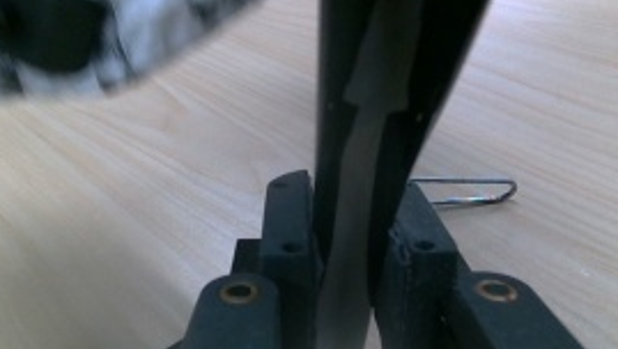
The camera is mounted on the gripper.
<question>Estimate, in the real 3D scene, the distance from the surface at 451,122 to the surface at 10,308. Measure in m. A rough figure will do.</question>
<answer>0.23 m</answer>
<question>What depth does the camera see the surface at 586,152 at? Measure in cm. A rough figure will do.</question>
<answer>23 cm</answer>
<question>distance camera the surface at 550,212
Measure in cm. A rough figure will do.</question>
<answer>21 cm</answer>
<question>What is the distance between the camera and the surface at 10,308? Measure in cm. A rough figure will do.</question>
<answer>22 cm</answer>
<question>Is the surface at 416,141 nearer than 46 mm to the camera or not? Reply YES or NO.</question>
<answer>NO</answer>
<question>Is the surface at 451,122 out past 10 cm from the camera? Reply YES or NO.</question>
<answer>YES</answer>
